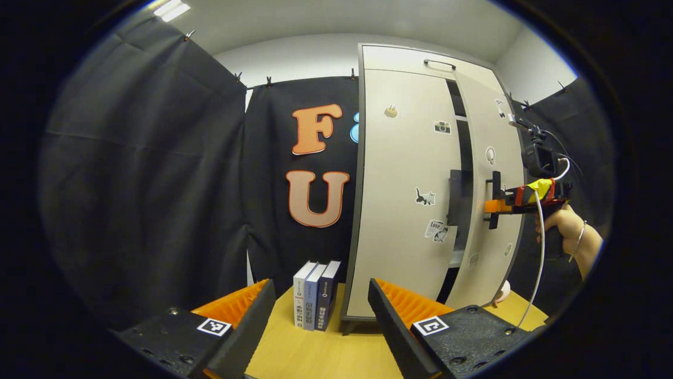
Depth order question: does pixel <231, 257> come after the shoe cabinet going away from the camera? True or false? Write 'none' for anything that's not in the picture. True
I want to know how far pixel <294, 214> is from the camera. Roughly 1136mm from the viewpoint.
